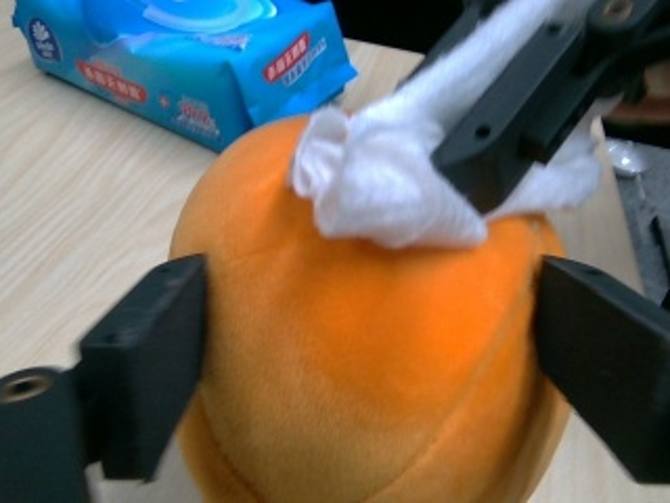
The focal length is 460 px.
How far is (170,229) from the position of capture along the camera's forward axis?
9.31 inches

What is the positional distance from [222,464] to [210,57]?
21.7cm

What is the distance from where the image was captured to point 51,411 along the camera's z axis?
0.054 meters

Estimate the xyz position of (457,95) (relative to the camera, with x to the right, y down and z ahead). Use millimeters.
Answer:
(23, -30, 87)

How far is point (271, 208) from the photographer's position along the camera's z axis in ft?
0.309

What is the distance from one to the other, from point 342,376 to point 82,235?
0.636ft

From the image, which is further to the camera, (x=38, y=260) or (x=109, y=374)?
(x=38, y=260)

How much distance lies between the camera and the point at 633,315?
0.227 ft

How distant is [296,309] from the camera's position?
9.2 centimetres

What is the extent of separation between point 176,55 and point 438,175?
0.708ft

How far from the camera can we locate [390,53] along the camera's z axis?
1.320 ft

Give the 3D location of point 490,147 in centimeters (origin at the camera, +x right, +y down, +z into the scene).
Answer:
(2.8, -1.9, 8.3)

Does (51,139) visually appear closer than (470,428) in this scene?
No

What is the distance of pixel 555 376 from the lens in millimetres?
87

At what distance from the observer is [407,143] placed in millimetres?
82

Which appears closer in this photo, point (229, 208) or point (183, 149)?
point (229, 208)

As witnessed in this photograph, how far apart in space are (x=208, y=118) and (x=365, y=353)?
0.215 metres

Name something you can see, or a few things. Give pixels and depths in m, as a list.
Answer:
- glossy blue wet-wipe pack (191,63): 0.245 m
